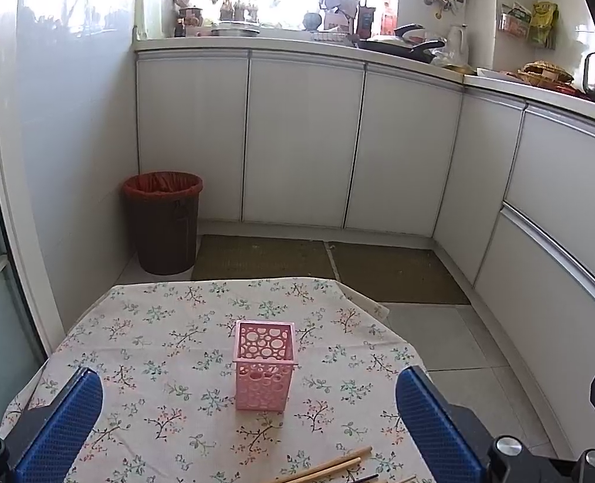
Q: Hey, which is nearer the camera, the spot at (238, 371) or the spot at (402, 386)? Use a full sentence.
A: Of the two, the spot at (238, 371) and the spot at (402, 386), the one nearest the camera is the spot at (402, 386).
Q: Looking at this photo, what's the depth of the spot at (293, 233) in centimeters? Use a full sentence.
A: In camera coordinates, the spot at (293, 233) has a depth of 144.7 cm.
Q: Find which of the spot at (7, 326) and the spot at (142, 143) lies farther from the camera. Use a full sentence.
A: Ranking the spot at (7, 326) and the spot at (142, 143) by depth, the farther comes out as the spot at (142, 143).
